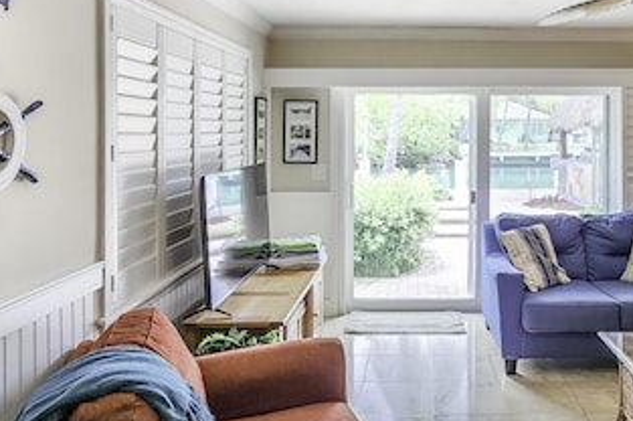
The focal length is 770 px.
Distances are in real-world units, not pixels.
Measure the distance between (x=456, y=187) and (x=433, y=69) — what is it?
99 cm

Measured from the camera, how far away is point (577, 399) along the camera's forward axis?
4.14 metres

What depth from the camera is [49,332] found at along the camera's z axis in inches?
107

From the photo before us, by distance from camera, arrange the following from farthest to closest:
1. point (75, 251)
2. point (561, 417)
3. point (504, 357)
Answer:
point (504, 357) → point (561, 417) → point (75, 251)

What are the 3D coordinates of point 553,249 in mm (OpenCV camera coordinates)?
(1642, 270, 5186)

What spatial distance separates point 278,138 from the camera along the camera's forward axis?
6.40 m

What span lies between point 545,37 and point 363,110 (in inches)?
62.4

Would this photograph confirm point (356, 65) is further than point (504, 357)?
Yes

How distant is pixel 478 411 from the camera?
4010 mm

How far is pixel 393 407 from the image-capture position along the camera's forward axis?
412 centimetres

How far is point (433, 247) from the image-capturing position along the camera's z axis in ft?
21.4

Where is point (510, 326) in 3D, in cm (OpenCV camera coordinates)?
(120, 72, 462)

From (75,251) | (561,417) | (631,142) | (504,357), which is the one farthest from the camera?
(631,142)

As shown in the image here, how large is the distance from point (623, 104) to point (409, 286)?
7.60 feet

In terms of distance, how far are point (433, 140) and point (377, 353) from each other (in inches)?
81.2

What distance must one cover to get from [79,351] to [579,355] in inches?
122

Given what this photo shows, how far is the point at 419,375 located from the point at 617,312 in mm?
1285

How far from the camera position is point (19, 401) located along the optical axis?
2.51 metres

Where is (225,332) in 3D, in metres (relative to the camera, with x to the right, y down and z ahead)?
(-0.40, 0.55, 3.48)

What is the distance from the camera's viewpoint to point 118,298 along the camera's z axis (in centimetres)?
329

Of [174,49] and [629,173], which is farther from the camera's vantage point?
[629,173]

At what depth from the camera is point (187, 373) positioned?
2543 mm

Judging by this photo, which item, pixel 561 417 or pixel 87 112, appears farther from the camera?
pixel 561 417
